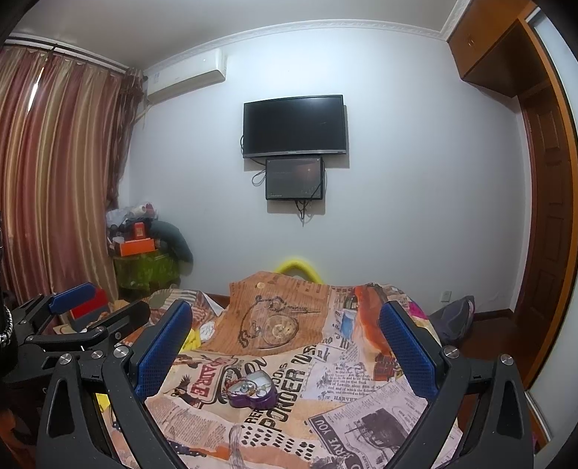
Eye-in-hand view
Input: From the camera, how far is the spot at pixel <285, 354>? Use centimetres. A rough figure will do.
Output: The spot at pixel <285, 354> lies at roughly 54 cm from the camera.
Input: From the camera, how far is the spot at pixel <305, 399>? Use centimetres. A rough figure will do.
Output: The spot at pixel <305, 399> lies at roughly 38 cm from the camera.
Input: From the camera, how far is the spot at pixel <226, 58>? Use centimetres. A rough figure will do.
Output: The spot at pixel <226, 58> lies at roughly 153 cm from the camera.
Input: From the camera, how far is the spot at pixel <464, 236>? Use centimetres. A rough figure will do.
Output: The spot at pixel <464, 236> lies at roughly 138 cm from the camera.
Input: From the camera, how far is the spot at pixel <274, 87>? Use centimetres. A rough figure will do.
Output: The spot at pixel <274, 87> lies at roughly 152 cm from the camera.
